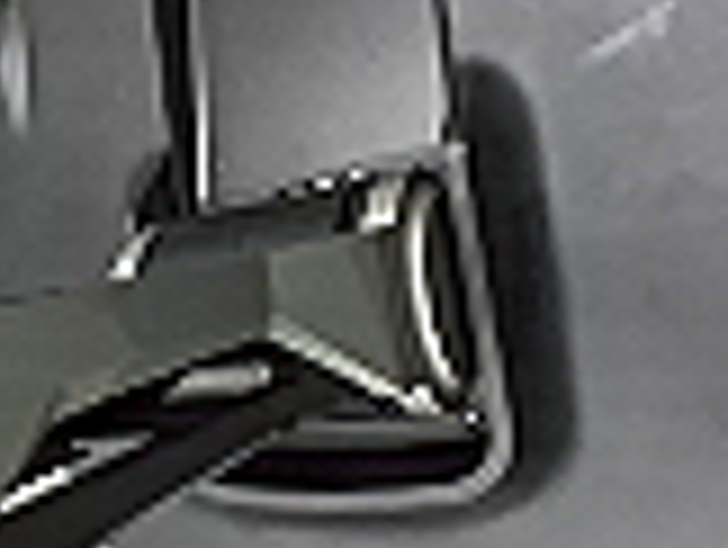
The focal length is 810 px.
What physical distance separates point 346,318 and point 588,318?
0.456ft

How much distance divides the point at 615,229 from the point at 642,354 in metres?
0.06

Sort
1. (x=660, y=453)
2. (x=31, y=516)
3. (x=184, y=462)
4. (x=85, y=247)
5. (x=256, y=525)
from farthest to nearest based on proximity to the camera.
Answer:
(x=85, y=247) → (x=256, y=525) → (x=660, y=453) → (x=184, y=462) → (x=31, y=516)

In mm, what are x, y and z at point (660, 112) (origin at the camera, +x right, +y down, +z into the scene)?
(136, -75, 403)

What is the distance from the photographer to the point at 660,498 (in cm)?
40.4

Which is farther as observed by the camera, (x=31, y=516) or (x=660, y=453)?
(x=660, y=453)

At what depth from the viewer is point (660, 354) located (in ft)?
1.32

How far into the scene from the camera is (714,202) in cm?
39.5

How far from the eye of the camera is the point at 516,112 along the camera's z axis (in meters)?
0.42

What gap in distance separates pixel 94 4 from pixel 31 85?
0.08 metres

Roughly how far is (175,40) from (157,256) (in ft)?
0.64

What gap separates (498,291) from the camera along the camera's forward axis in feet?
1.39

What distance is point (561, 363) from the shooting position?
41.5 centimetres

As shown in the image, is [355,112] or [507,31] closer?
[507,31]

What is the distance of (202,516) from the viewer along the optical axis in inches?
20.36

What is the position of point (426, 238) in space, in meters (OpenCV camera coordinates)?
(0.027, -0.016, 0.373)

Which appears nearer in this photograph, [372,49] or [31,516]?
[31,516]

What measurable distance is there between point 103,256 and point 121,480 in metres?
0.35

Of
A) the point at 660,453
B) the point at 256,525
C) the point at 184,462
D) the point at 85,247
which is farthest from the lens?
the point at 85,247

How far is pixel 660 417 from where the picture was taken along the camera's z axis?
0.40m

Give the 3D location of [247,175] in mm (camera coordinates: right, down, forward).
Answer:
(-79, -67, 543)

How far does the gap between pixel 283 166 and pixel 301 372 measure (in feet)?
0.76

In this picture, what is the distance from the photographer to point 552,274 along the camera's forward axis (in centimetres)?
41.5
